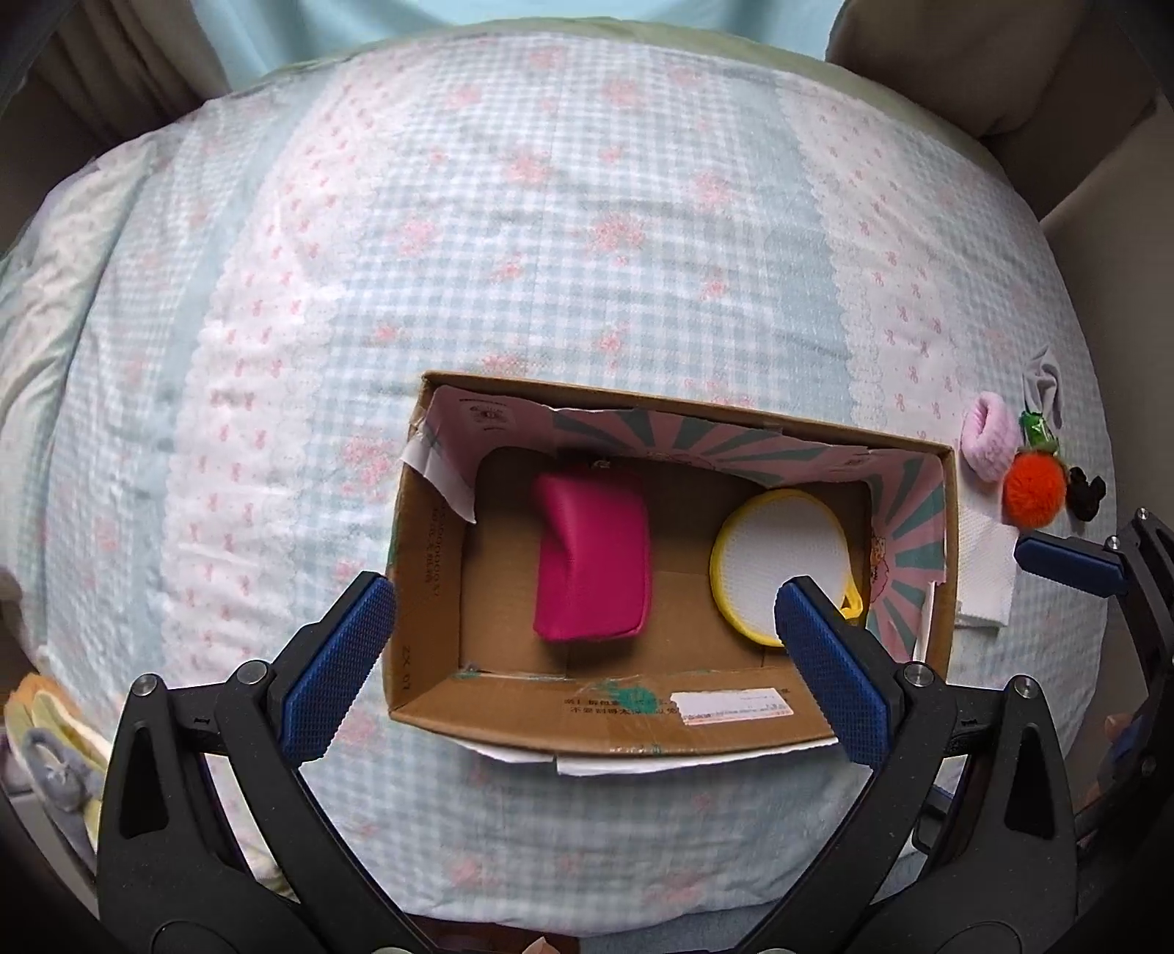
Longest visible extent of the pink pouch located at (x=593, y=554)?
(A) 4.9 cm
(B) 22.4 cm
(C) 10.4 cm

(C)

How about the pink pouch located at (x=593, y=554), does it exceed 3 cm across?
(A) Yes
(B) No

(A)

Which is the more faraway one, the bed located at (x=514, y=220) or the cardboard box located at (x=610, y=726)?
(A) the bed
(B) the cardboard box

(A)

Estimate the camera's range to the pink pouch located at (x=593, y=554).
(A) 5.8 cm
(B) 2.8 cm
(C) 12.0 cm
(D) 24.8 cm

(D)

